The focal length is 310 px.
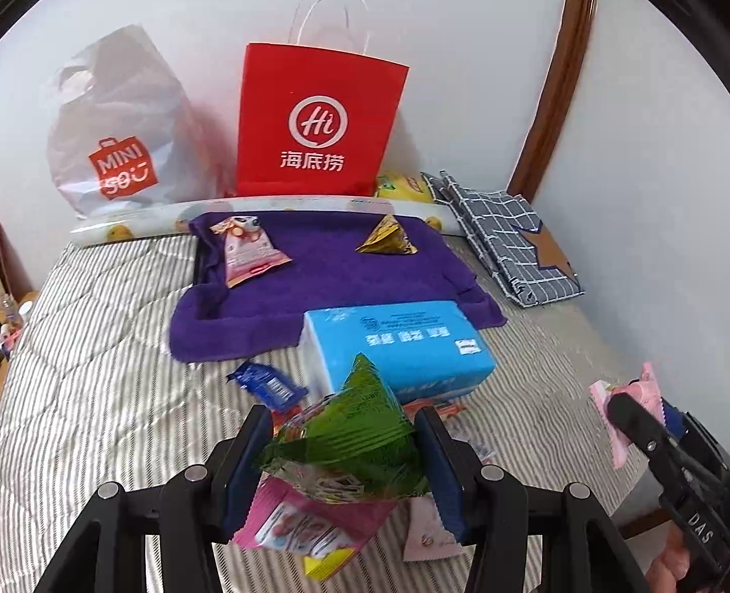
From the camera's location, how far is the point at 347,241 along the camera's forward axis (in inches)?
17.40

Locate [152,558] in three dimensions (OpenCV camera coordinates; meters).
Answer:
(-0.142, 0.171, 0.116)

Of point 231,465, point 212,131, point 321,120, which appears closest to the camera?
point 231,465

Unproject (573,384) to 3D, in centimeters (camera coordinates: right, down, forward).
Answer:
(28.9, 11.0, 34.8)

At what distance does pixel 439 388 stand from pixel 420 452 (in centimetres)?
15.7

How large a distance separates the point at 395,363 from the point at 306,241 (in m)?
0.25

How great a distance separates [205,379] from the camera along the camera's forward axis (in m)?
0.24

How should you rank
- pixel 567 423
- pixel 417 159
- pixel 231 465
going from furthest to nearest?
pixel 417 159 → pixel 567 423 → pixel 231 465

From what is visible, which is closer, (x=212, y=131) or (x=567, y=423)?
(x=567, y=423)

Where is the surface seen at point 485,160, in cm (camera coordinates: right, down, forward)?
(30.0, -34.2, 68.6)

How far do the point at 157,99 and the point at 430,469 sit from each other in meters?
0.44

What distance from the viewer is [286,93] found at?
359mm

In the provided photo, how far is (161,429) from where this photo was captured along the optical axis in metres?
0.19

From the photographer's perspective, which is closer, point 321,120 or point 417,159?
point 321,120

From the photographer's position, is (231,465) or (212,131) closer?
(231,465)

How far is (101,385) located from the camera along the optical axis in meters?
0.20

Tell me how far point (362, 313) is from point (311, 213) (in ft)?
0.74

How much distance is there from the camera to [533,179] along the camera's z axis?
70.2 centimetres

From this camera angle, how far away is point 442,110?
22.34 inches

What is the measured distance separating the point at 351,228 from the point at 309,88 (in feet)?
0.72

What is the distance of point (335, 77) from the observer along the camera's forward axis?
0.36 metres

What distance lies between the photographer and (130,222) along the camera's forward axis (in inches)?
12.96

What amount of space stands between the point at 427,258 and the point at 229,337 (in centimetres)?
30.5
